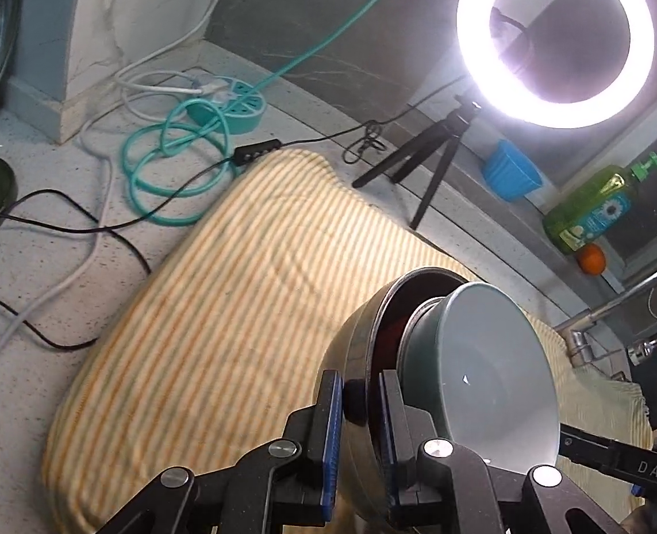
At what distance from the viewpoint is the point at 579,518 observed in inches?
1.74

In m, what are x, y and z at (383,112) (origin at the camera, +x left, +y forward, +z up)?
(-0.080, 0.509, 0.240)

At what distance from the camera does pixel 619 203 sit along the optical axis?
18.44 inches

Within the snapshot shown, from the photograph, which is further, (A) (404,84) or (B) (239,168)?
(A) (404,84)

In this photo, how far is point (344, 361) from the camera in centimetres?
12.5

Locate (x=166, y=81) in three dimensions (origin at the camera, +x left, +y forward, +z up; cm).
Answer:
(25.2, 44.9, 28.4)

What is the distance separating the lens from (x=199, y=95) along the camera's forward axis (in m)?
0.37

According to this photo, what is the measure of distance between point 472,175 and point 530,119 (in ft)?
0.62

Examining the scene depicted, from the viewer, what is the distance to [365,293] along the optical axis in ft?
1.16

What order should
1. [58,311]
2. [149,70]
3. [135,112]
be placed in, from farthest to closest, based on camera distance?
1. [149,70]
2. [135,112]
3. [58,311]

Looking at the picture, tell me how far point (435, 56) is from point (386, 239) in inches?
11.02

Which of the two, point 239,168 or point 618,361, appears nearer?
point 239,168

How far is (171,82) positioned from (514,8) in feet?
1.82

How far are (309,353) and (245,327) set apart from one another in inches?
2.28

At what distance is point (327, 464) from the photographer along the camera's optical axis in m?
0.07

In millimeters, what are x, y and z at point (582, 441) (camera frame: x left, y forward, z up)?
(-138, 139, -95)

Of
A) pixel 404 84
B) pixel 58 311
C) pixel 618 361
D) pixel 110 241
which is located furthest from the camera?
pixel 618 361

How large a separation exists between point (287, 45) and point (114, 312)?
44.9 centimetres

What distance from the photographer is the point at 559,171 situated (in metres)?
0.59

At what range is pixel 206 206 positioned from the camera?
1.191 ft

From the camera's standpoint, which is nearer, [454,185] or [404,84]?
[404,84]

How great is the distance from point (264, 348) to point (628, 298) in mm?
546

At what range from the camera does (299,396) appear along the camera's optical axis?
26.4 centimetres
